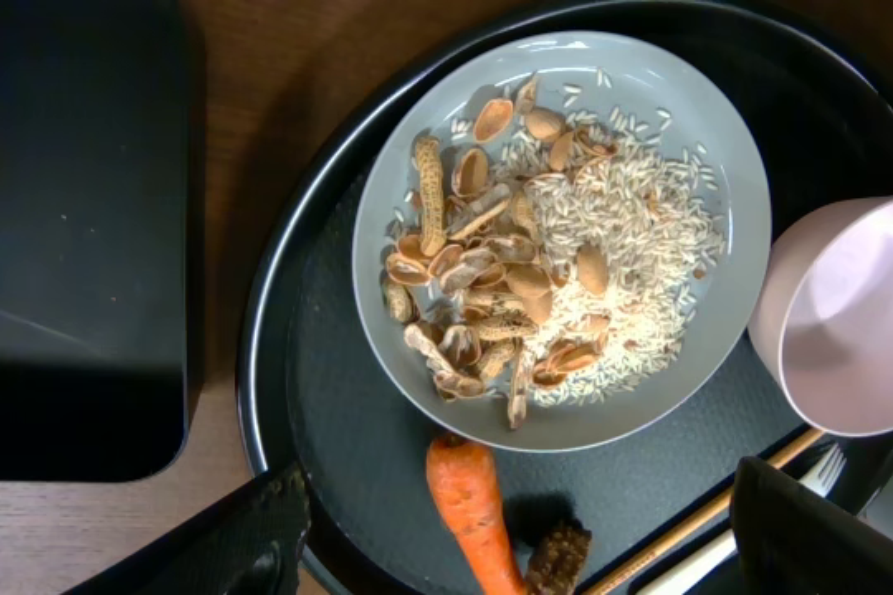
width of the plate seen at (630, 76) in millimeters? Just the number. -> 182
Which of these two is further from the camera: the large round black tray, the plate seen at (630, 76)? -> large round black tray
